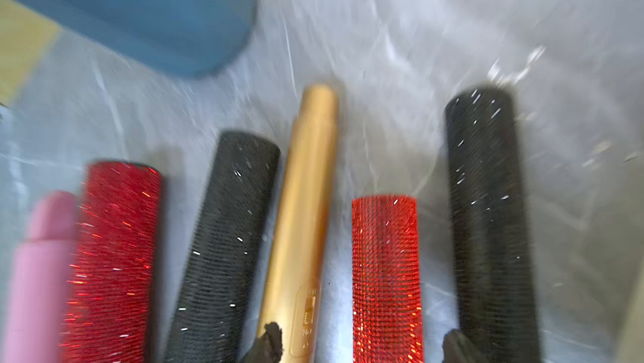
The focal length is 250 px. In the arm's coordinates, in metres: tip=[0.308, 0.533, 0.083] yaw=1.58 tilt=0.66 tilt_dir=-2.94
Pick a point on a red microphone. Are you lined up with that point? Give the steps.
Red microphone: at (387, 284)
Spot straight below the gripper: (368, 317)
Error right in the picture ≈ 0.009 m
Error up in the picture ≈ 0.015 m
Picture right, in the arm's axes = (cos(yaw), sin(yaw)) = (cos(1.58), sin(1.58)) = (-0.009, 1.000)
Picture up, in the arm's axes = (-sin(yaw), cos(yaw)) = (-1.000, -0.009)
Move = error right · picture right + error up · picture up = 0.009 · (-0.009, 1.000) + 0.015 · (-1.000, -0.009) = (-0.015, 0.009) m
New position = tip + move = (0.308, 0.533) + (-0.015, 0.009) = (0.293, 0.542) m
Distance to move = √((-0.015)² + 0.009²) = 0.017 m
Lined up (within 0.02 m)? 0.017 < 0.02, so yes
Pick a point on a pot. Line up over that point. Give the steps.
Pot: at (164, 22)
Spot straight below the gripper: (368, 317)
Error right in the picture ≈ -0.118 m
Error up in the picture ≈ 0.153 m
Picture right, in the arm's axes = (cos(yaw), sin(yaw)) = (cos(1.58), sin(1.58)) = (-0.009, 1.000)
Picture up, in the arm's axes = (-sin(yaw), cos(yaw)) = (-1.000, -0.009)
Move = error right · picture right + error up · picture up = -0.118 · (-0.009, 1.000) + 0.153 · (-1.000, -0.009) = (-0.152, -0.119) m
New position = tip + move = (0.308, 0.533) + (-0.152, -0.119) = (0.156, 0.414) m
Distance to move = √((-0.152)² + (-0.119)²) = 0.193 m
Lined up to begin with (within 0.02 m)? 0.193 ≥ 0.02, so no
